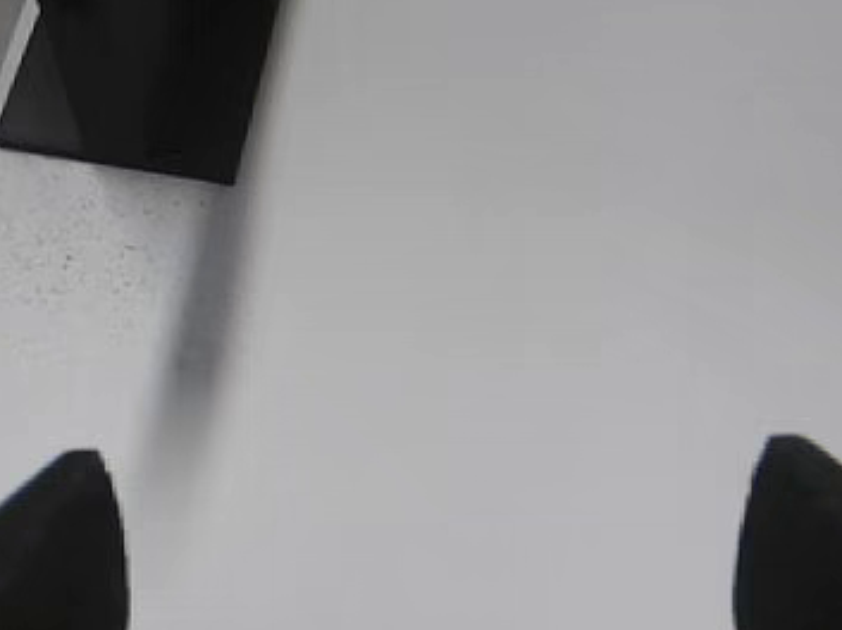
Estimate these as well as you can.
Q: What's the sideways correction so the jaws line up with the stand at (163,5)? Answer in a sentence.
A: The side offset from the fingertips to the stand at (163,5) works out to 8.2 centimetres to the left.
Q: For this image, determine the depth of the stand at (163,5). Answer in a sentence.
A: Seen from the camera, the stand at (163,5) lies at a depth of 36.8 centimetres.
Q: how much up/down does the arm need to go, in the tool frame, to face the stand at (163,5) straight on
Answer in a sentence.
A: For the arm to point straight at the stand at (163,5), its up/down shift in the gripper's own frame is 0.3 centimetres up.
